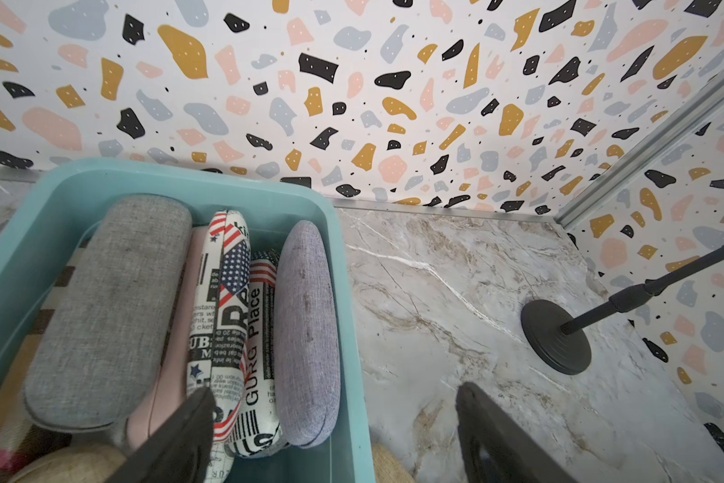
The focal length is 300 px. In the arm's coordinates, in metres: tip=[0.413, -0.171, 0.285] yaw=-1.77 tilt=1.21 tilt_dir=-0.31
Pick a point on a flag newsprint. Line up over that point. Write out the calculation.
Flag newsprint: at (220, 313)
Going straight down, the gripper lands at: (253, 480)
Offset right in the image ≈ -0.050 m
Offset up in the image ≈ 0.072 m
Image right, in the arm's axes = (cos(yaw), sin(yaw)) = (cos(-1.77), sin(-1.77)) = (-0.198, -0.980)
Image up, in the arm's axes = (-sin(yaw), cos(yaw)) = (0.980, -0.198)
Move = offset right * image right + offset up * image up = -0.050 * (-0.198, -0.980) + 0.072 * (0.980, -0.198) = (0.080, 0.035) m
Goal = tip + move = (0.413, -0.171) + (0.080, 0.035) = (0.493, -0.136) m
Length of the move = sqrt(0.080^2 + 0.035^2) = 0.087 m
Lined up before moving (within 0.02 m)? 0.087 >= 0.02, so no
